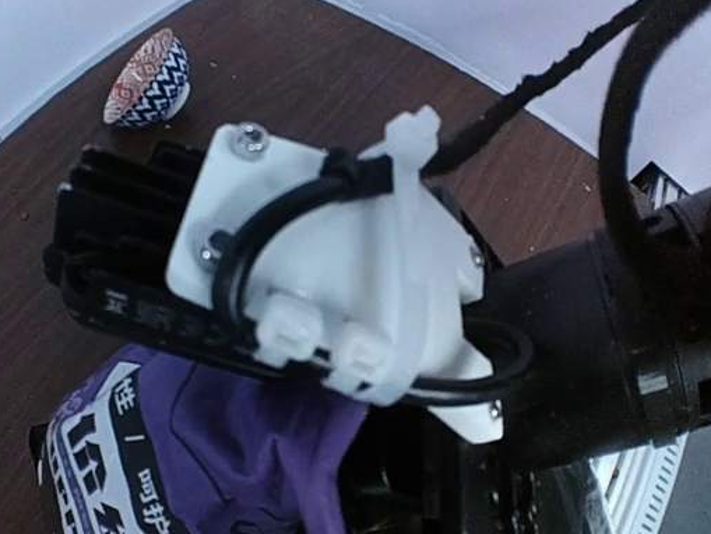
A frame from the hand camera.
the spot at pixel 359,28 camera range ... 23.7 in
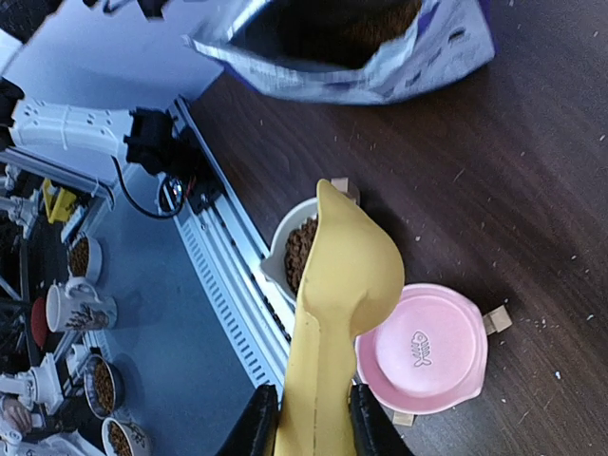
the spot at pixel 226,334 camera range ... 17.2 in
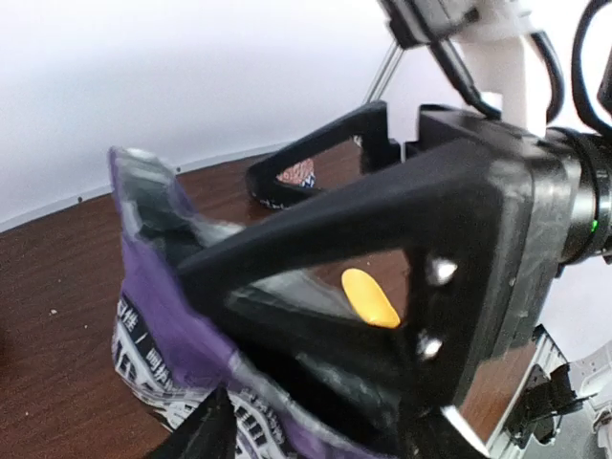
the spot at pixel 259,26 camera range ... 17.6 in
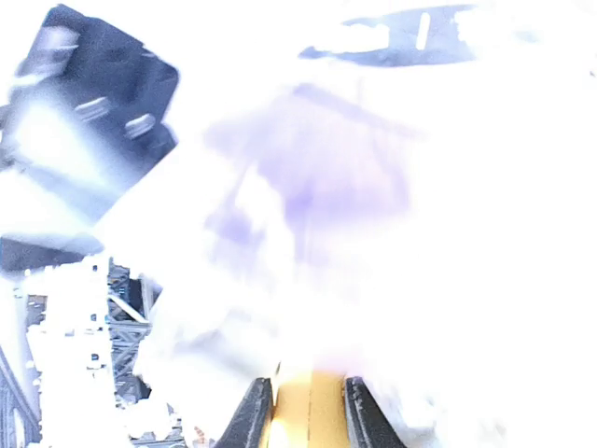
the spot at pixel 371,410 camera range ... 2.7 in
